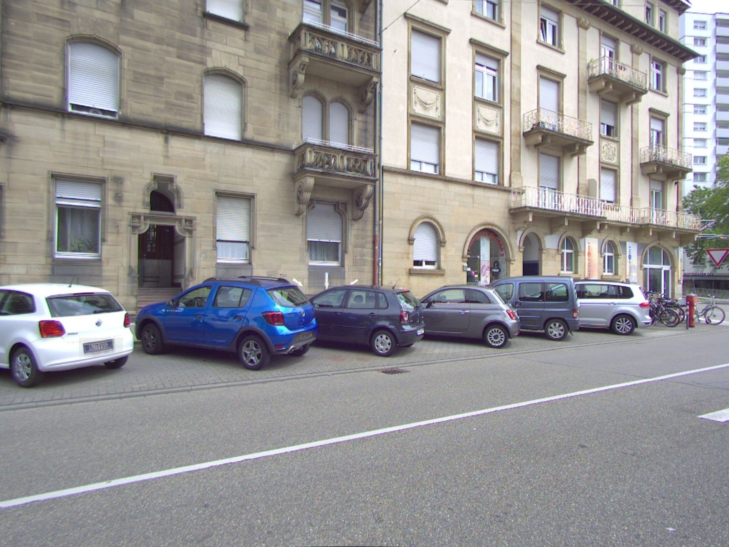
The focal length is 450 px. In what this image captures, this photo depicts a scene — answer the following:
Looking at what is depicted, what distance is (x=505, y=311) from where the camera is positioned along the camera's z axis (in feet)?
37.3

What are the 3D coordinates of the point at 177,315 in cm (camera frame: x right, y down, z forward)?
(-371, 79, 879)

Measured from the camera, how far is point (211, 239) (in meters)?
13.7

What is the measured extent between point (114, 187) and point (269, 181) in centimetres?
453

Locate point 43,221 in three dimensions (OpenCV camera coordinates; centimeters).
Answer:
(-830, -129, 1140)

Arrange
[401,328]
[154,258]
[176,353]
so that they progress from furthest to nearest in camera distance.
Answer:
[154,258]
[401,328]
[176,353]

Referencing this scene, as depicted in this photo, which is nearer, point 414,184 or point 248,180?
point 248,180

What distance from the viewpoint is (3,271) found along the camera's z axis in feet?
35.9

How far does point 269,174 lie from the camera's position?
14.6 metres

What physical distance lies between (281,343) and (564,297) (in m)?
8.45

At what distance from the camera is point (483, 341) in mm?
11827

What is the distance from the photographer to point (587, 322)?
1617 cm

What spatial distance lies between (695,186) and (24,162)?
89.2 m

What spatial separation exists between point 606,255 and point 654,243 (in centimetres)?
495

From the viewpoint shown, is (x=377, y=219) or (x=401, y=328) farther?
(x=377, y=219)

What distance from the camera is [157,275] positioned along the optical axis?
1545 cm

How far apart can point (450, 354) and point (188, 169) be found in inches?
361

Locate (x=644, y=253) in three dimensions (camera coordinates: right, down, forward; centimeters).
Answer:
(1670, -117, 2730)

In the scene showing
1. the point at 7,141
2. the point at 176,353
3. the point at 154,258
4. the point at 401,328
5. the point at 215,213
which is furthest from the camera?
the point at 154,258

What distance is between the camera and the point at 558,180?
22802mm

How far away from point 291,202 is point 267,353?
6850 mm

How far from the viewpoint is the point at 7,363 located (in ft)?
21.4
